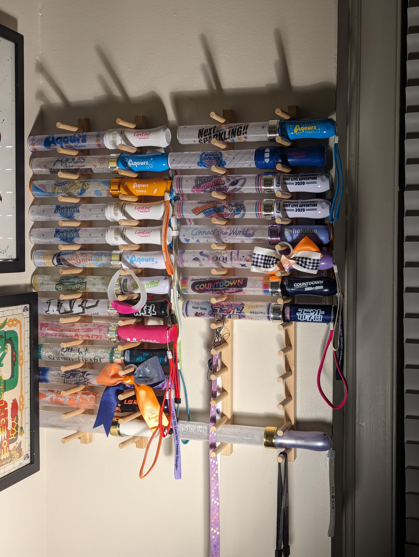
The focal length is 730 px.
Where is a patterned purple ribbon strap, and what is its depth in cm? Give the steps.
Position in the image: (176, 444)
Edges: (172, 398), (179, 479)
Apparent size = sqrt((179 - 172)^2 + (479 - 398)^2) = 81 px
True size: about 14.6 cm
Distance from the camera = focal length * true size / apparent size = 730 * 14.6 / 81 = 131.6 cm
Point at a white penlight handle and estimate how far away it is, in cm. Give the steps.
Position in the image: (138, 137)
Edges: (103, 138), (171, 136)
Apparent size = sqrt((171 - 103)^2 + (138 - 136)^2) = 68 px
True size: about 11.9 cm
Distance from the camera = focal length * true size / apparent size = 730 * 11.9 / 68 = 127.8 cm
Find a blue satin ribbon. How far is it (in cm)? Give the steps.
Position in the image: (108, 406)
Edges: (93, 429), (118, 383)
Apparent size = sqrt((118 - 93)^2 + (429 - 383)^2) = 52 px
True size: about 9.3 cm
Distance from the camera = focal length * true size / apparent size = 730 * 9.3 / 52 = 130.6 cm
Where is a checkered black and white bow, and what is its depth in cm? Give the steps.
Position in the image: (286, 262)
Edges: (251, 260), (319, 262)
Apparent size = sqrt((319 - 251)^2 + (262 - 260)^2) = 68 px
True size: about 11.3 cm
Distance from the camera = focal length * true size / apparent size = 730 * 11.3 / 68 = 121.3 cm
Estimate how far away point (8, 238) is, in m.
1.313
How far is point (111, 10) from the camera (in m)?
1.369
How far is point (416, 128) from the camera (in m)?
1.148
